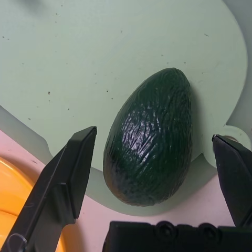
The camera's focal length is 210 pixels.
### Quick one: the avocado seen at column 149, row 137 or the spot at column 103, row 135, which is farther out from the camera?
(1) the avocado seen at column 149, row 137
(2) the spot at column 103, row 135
(2) the spot at column 103, row 135

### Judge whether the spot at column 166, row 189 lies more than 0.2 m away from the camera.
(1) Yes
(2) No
(2) No

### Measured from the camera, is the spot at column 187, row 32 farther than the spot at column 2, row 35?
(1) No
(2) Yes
(1) No

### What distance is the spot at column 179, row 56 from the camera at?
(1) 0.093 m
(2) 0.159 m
(2) 0.159 m

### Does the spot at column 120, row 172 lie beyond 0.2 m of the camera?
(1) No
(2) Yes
(1) No

